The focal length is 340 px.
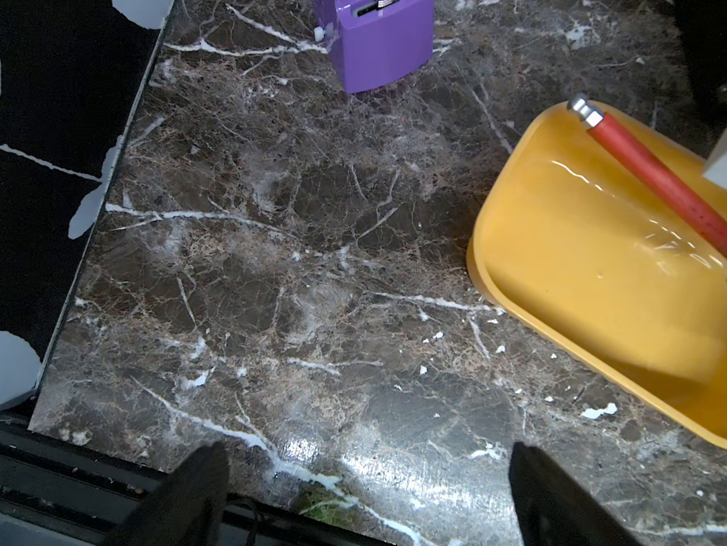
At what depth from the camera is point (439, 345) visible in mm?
288

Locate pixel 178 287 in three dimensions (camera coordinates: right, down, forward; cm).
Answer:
(-16.6, 1.2, 30.7)

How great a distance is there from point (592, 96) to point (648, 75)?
0.193ft

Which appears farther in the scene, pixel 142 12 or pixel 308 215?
pixel 142 12

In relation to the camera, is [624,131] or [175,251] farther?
[175,251]

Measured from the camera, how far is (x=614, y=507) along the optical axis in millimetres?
264

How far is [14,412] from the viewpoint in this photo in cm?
32.8

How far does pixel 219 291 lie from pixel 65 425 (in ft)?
0.540

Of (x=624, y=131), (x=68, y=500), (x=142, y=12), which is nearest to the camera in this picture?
(x=624, y=131)

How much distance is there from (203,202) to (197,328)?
0.109 metres

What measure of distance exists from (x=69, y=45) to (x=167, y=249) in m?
0.192

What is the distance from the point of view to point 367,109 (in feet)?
1.052

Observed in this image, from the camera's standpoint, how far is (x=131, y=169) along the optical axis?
0.325 metres

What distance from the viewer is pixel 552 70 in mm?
317

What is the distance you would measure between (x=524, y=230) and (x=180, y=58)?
0.365 meters

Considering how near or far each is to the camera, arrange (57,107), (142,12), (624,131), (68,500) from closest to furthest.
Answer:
(624,131) → (68,500) → (57,107) → (142,12)

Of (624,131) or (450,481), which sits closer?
(624,131)

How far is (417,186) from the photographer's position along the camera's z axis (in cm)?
30.8

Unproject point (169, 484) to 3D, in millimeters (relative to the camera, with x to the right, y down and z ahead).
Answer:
(-43, 44, 77)

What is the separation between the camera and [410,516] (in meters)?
0.271

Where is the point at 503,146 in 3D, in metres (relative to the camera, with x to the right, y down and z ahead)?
(0.131, -0.111, 0.309)

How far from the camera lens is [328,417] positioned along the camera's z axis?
284mm

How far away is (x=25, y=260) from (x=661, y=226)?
57.1 centimetres
